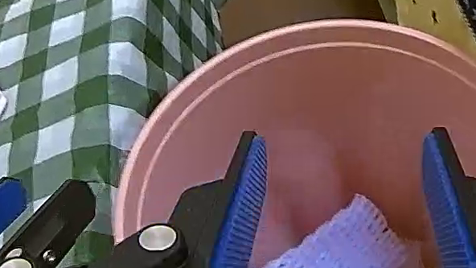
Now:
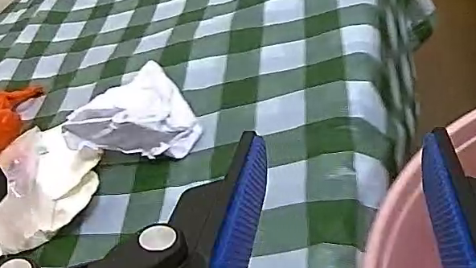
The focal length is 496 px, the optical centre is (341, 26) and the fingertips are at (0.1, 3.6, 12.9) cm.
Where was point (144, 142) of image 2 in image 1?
out of view
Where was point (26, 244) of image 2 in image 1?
out of view
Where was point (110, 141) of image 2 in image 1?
out of view
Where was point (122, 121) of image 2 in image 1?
out of view
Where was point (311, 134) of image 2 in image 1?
[79, 93]
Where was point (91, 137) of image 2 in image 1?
out of view
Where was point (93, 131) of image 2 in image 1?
out of view
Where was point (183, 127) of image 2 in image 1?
out of view
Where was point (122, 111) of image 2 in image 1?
out of view
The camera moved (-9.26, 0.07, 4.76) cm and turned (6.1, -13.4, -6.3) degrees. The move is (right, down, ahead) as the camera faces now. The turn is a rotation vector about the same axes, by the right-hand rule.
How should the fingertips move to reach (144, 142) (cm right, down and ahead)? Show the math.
Same point in image 1: out of view, so can't triangulate
Depth by eye ≈ 29.1 cm
Right of the camera ≈ -12.5 cm
Down from the camera ≈ 7.3 cm
Offset = (right, down, depth) - fingertips = (-12.5, 7.3, 29.1) - (0.1, 3.6, 12.9) = (-12.6, 3.7, 16.2) cm
Is that point where the fingertips would close? no
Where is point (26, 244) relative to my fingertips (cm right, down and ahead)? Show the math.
Same point in image 1: out of view, so can't triangulate
Depth by eye ≈ 23.9 cm
Right of the camera ≈ -19.5 cm
Down from the camera ≈ 13.5 cm
Offset = (right, down, depth) - fingertips = (-19.5, 13.5, 23.9) - (0.1, 3.6, 12.9) = (-19.6, 9.9, 11.0) cm
Is that point where the fingertips would close? no
